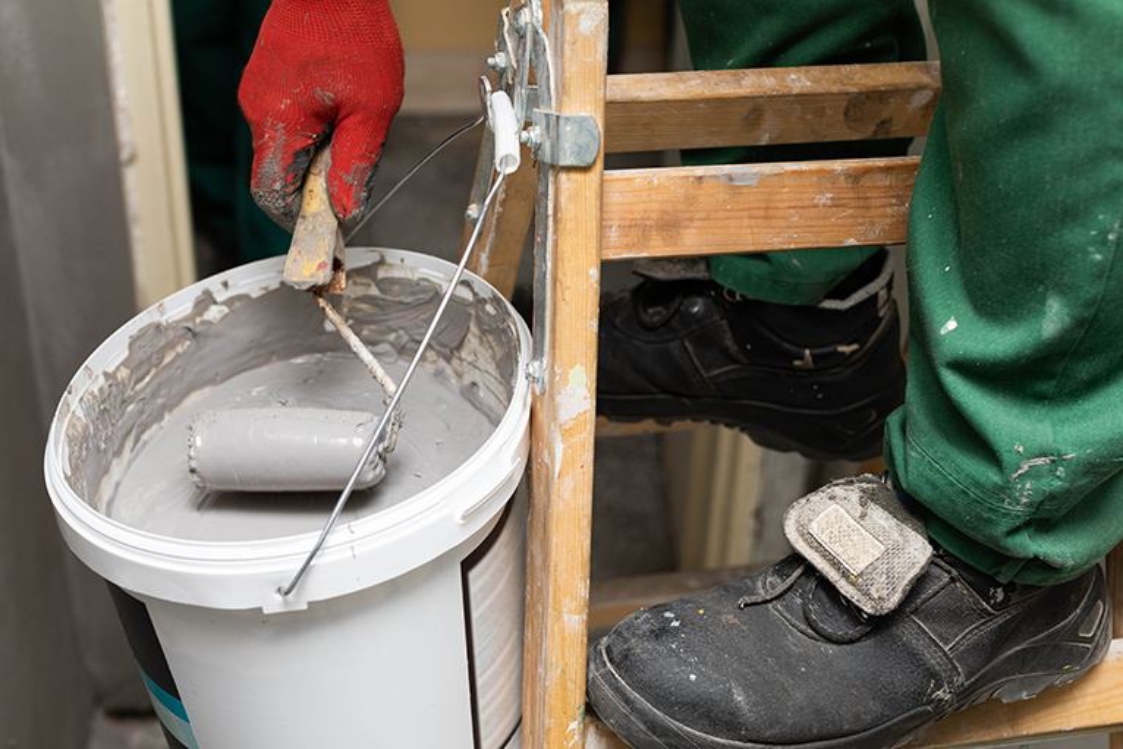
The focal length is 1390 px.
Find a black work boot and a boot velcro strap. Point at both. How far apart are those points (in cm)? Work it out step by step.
Black work boot: at (758, 362), depth: about 106.3 cm
Boot velcro strap: at (861, 541), depth: about 82.8 cm
Gap across the image: about 11.2 cm
Depth gap = 106.3 - 82.8 = 23.5 cm
Distance = sqrt(gap across the image^2 + depth gap^2) = sqrt(11.2^2 + 23.5^2) = 26.0 cm
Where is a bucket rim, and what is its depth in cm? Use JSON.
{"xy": [291, 547], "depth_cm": 78.3}
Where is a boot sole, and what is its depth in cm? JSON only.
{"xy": [773, 421], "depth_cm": 110.2}
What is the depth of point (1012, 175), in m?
0.72
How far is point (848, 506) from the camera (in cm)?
84.9
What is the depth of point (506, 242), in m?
1.04
